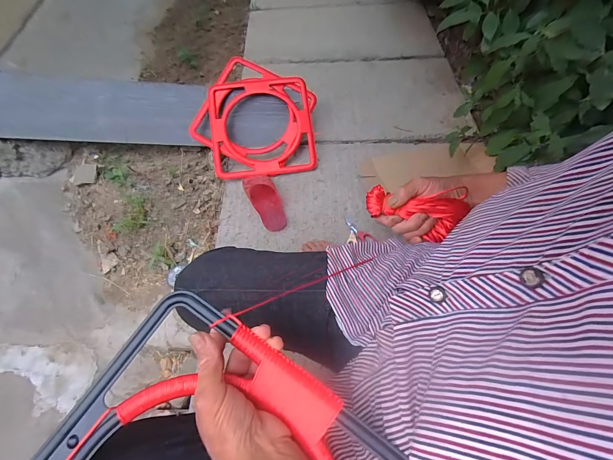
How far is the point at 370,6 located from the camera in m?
1.37

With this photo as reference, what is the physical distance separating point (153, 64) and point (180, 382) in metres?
1.50

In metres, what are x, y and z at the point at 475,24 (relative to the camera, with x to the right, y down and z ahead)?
(0.496, -0.602, 0.870)

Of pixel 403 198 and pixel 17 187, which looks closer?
pixel 403 198

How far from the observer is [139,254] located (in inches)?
36.87

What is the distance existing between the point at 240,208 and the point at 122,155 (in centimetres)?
50.6

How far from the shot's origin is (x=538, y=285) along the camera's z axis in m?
0.20

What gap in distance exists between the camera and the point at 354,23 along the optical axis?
1.33 m

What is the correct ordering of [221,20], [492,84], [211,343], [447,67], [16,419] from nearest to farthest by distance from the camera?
1. [211,343]
2. [492,84]
3. [16,419]
4. [447,67]
5. [221,20]

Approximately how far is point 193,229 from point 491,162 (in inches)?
38.25

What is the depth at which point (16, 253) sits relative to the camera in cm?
89.2

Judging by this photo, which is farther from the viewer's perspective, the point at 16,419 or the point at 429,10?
the point at 429,10

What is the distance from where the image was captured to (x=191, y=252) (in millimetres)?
920

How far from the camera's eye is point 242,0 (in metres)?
1.56

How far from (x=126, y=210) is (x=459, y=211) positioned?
0.93m

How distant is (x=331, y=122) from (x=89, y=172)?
821mm

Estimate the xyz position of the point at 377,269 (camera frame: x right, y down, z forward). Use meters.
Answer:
(0.090, 0.050, 0.375)

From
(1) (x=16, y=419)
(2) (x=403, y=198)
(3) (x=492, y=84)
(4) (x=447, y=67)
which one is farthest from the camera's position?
(4) (x=447, y=67)

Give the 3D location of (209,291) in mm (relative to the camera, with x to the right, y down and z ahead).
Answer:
(-141, 90, 429)

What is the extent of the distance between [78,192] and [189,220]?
377 millimetres

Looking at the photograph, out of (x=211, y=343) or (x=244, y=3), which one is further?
(x=244, y=3)

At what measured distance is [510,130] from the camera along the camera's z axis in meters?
0.74

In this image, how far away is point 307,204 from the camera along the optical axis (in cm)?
92.7
